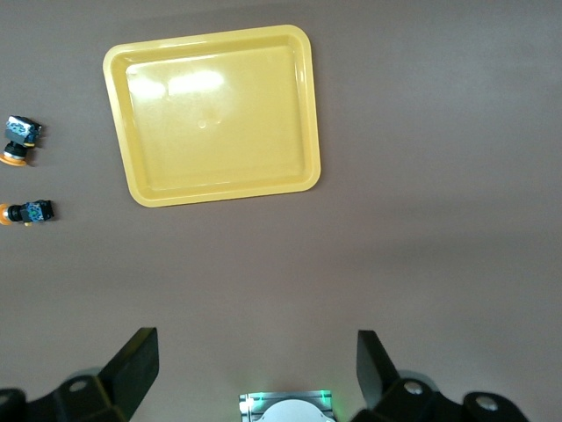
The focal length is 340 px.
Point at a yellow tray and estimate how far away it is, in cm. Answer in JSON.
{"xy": [215, 113], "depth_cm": 58.7}
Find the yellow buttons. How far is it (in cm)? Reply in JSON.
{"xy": [19, 139], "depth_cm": 56.5}
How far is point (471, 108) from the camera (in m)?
0.585
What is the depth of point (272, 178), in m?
0.615
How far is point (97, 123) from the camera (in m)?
0.589
